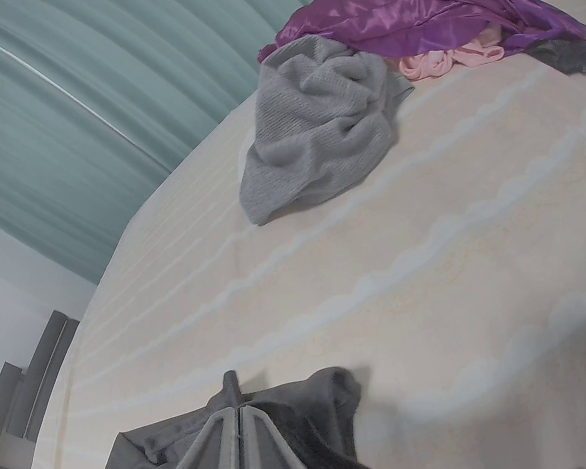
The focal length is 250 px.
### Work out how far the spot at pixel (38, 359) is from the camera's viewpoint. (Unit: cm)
115.0 cm.

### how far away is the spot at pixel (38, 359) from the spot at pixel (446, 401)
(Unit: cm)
256.0 cm.

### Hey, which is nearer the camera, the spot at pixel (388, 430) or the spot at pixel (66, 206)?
The spot at pixel (388, 430).

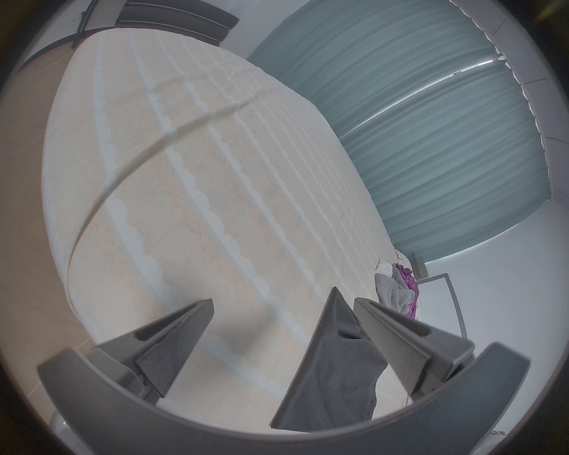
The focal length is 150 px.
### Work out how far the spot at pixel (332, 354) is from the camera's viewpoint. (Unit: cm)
17.4 cm.

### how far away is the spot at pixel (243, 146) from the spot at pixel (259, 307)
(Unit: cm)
23.5 cm.

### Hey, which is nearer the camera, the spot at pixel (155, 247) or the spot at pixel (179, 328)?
The spot at pixel (179, 328).

